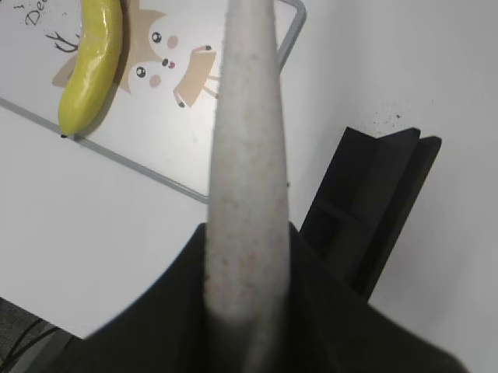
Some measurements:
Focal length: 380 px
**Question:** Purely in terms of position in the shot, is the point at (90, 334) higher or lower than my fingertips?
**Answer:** lower

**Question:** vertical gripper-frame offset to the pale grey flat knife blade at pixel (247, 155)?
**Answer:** up by 4.4 cm

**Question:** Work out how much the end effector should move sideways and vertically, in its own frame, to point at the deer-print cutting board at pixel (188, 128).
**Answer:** left by 5.4 cm; down by 4.7 cm

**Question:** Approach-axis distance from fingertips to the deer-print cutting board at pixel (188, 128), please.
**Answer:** 27.2 cm

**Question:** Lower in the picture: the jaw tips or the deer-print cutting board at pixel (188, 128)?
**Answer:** the jaw tips

